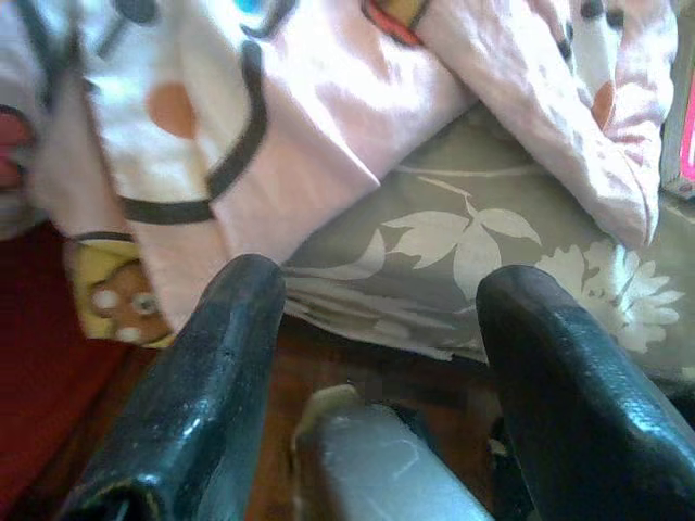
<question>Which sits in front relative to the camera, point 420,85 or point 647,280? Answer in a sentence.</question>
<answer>That would be point 420,85.</answer>
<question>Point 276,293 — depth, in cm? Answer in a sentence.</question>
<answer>I'd say 9 centimeters.</answer>
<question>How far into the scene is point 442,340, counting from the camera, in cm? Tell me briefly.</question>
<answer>Around 41 centimeters.</answer>
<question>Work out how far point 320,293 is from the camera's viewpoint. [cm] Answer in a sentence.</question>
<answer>That's 32 centimeters.</answer>
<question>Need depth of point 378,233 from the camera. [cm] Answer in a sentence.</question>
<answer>That's 26 centimeters.</answer>
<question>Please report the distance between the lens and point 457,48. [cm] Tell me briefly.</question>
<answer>Looks like 21 centimeters.</answer>
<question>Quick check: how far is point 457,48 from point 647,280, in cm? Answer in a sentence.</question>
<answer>I'd say 19 centimeters.</answer>
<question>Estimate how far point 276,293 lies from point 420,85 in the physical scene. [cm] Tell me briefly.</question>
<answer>16 centimeters or so.</answer>
